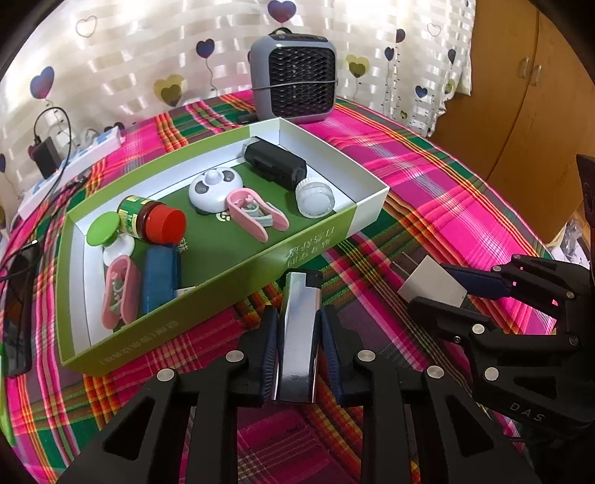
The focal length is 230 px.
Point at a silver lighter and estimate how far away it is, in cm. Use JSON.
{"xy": [300, 298], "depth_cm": 12.3}
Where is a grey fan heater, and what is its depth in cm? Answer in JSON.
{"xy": [296, 75], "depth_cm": 21.6}
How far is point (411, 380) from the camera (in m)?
0.065
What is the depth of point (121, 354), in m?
0.089
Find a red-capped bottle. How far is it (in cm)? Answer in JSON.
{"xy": [156, 220], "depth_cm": 12.9}
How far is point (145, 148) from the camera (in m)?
0.252
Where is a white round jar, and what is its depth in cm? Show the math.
Pixel: (314, 196)
Edges: (296, 201), (333, 194)
Size in pixels = sqrt((333 - 296)^2 + (201 - 194)^2) = 38 px
Physical size ≈ 2.7 cm
Depth = focal length * physical size / size in pixels = 230 * 2.7 / 38 = 16.3 cm
